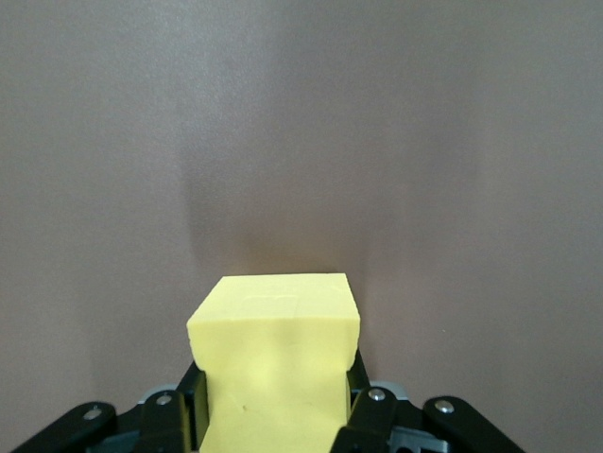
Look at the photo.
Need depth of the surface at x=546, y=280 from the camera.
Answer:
Roughly 192 millimeters from the viewpoint.
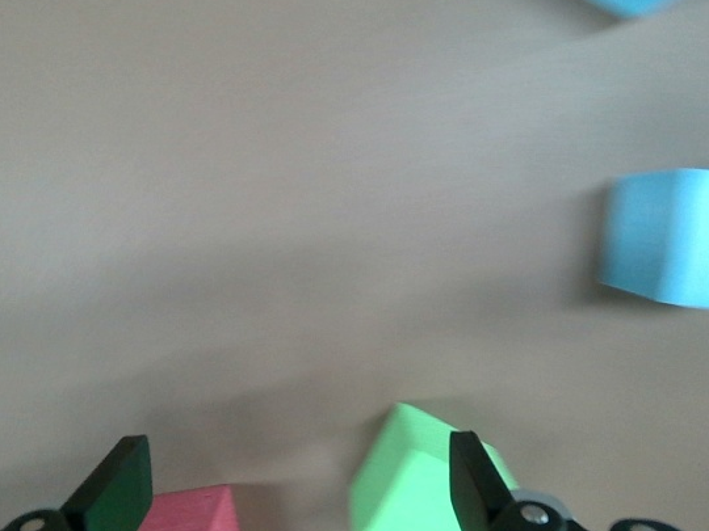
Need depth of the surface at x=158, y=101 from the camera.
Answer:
Roughly 271 millimeters from the viewpoint.
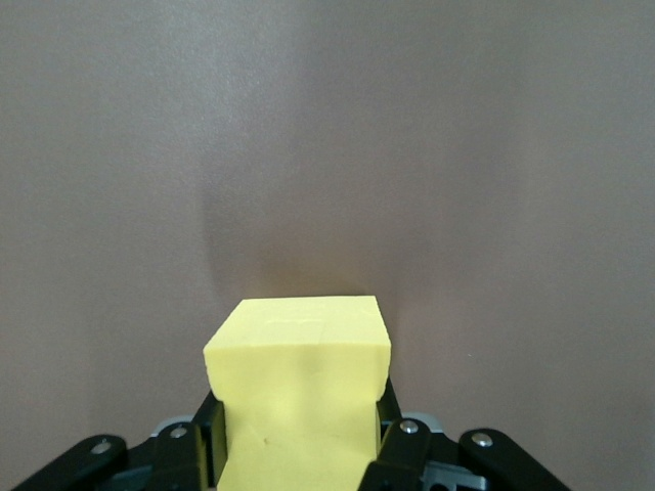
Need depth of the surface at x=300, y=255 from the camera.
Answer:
Roughly 186 millimeters from the viewpoint.
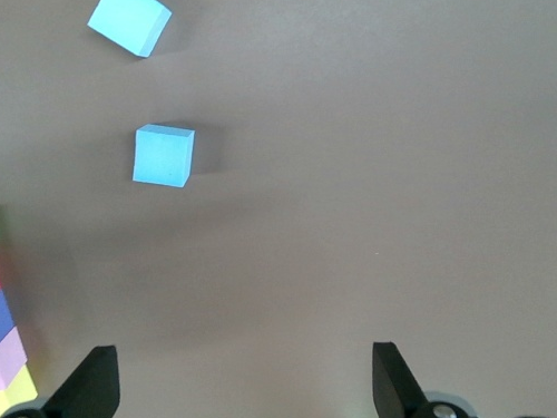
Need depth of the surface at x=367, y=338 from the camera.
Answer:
Roughly 667 millimeters from the viewpoint.
